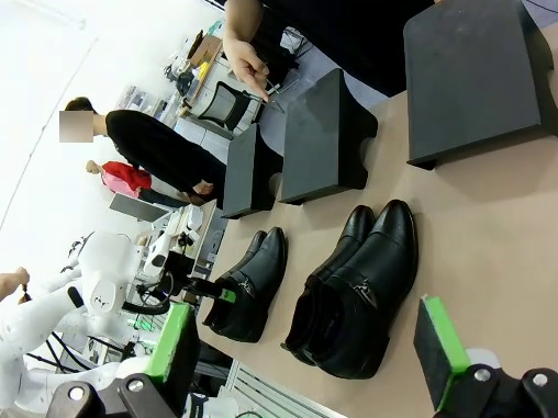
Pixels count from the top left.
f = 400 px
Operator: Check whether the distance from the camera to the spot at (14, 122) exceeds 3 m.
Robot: yes
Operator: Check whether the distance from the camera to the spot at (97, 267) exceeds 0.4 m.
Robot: yes
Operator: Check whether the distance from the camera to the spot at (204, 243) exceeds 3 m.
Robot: no
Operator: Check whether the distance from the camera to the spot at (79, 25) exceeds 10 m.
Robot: no
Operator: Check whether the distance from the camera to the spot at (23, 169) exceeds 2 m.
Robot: yes
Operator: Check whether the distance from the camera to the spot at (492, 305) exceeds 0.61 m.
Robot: no
